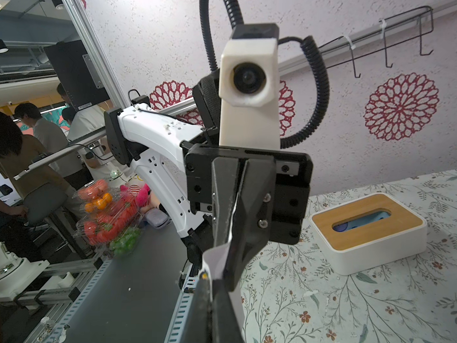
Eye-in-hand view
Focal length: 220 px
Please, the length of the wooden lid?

roughly 6.8 in

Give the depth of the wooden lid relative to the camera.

roughly 16.6 in

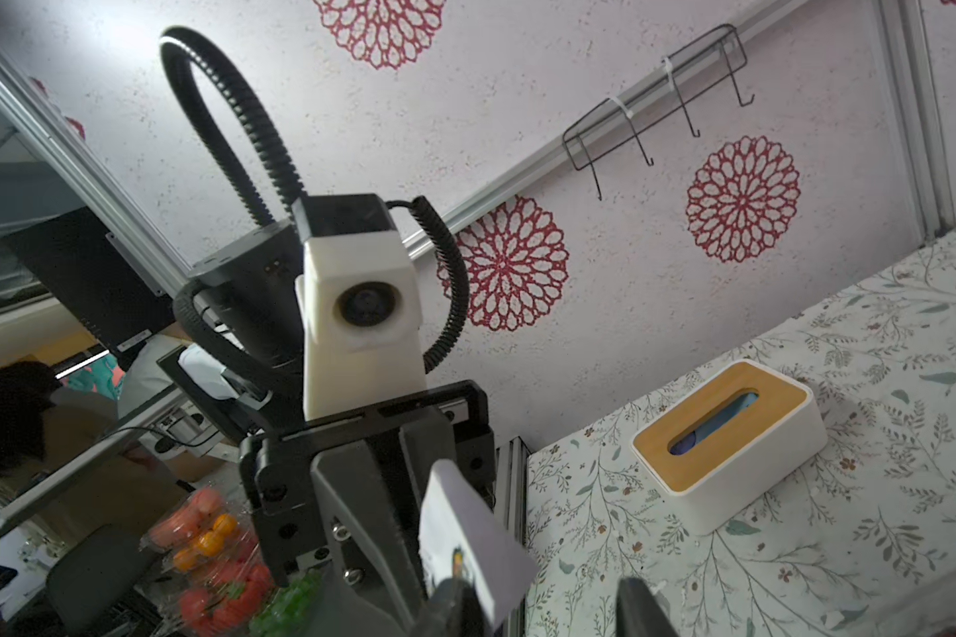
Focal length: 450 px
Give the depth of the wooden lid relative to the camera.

roughly 20.8 in

